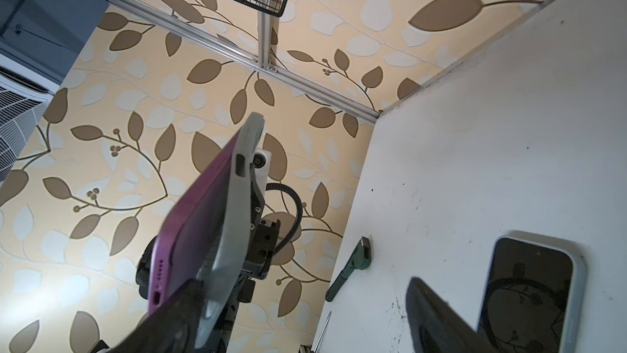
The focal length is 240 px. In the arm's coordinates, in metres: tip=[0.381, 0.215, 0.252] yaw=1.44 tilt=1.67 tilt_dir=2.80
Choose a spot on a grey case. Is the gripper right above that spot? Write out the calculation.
Grey case: pixel (235, 213)
Going straight down, the gripper lands at: (301, 292)
Error right in the image ~ 0.005 m, ignoring height (the point only appears left of the landing spot because of the viewpoint)
Error up in the image ~ 0.024 m
Image right, in the arm's axes = (cos(yaw), sin(yaw)) = (cos(1.44), sin(1.44)) = (0.130, 0.991)
Image up, in the arm's axes = (-sin(yaw), cos(yaw)) = (-0.991, 0.130)
Move = error right * image right + error up * image up = 0.005 * (0.130, 0.991) + 0.024 * (-0.991, 0.130) = (-0.023, 0.008) m
New position = tip + move = (0.381, 0.215) + (-0.023, 0.008) = (0.358, 0.223) m
Distance to move = sqrt((-0.023)**2 + 0.008**2) = 0.024 m
Lined up (within 0.02 m)? 0.024 >= 0.02, so no
